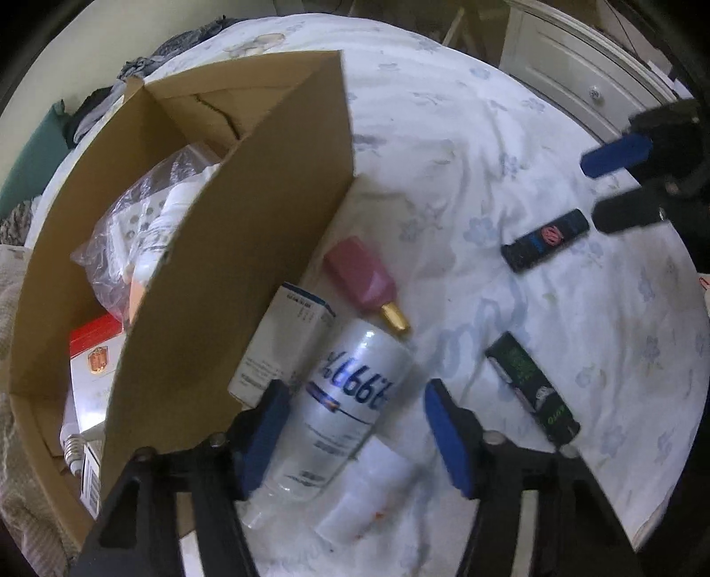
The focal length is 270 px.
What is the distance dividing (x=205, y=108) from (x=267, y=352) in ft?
0.626

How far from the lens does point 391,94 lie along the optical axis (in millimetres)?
181

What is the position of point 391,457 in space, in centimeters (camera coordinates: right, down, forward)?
(1.5, 6.1, 10.5)

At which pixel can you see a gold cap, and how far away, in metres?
(396, 319), 0.131 metres

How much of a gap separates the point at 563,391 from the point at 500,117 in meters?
0.211

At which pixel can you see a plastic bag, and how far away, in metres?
(133, 222), 0.126 metres

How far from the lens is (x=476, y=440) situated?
0.074 meters

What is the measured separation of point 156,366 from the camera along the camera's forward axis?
0.256 feet

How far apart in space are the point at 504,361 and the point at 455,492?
6.9 cm

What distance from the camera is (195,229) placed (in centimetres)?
7.6

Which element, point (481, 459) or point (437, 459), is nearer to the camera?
point (481, 459)

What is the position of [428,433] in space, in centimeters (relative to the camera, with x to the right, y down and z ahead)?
(3.4, 5.8, 11.9)

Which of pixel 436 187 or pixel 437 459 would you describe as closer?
pixel 437 459

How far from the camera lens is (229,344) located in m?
0.121

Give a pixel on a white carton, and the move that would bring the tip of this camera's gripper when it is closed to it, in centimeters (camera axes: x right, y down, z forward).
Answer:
(284, 342), offset (-3.1, -2.2, -1.3)

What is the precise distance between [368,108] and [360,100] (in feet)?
0.049

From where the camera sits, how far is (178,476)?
5.9cm

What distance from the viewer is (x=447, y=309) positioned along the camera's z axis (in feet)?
0.440

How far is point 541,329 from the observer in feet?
0.400

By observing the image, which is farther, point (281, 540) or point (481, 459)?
point (281, 540)

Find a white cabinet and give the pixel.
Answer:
(577, 67)

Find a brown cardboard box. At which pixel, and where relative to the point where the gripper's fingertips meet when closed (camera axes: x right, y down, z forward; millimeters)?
(249,231), offset (-45, -69, -25)
